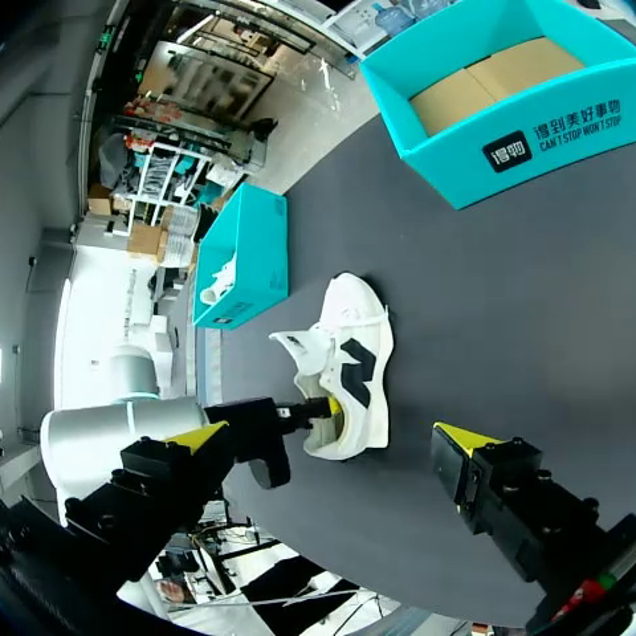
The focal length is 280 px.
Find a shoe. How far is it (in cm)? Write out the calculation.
Pixel: (342, 354)
Endpoints: (323, 306), (366, 448)
Span in pixels = √((366 − 323)² + (448 − 306)²) = 148 px
Actual span ≈ 22.9 cm
Distance from the camera = focal length × actual span ÷ span in pixels = 280 × 22.9 ÷ 148 = 43.3 cm
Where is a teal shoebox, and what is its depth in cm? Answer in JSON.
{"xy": [516, 125], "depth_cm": 18.1}
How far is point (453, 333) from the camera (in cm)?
34.2
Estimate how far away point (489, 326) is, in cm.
30.5
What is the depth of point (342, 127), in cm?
183.6
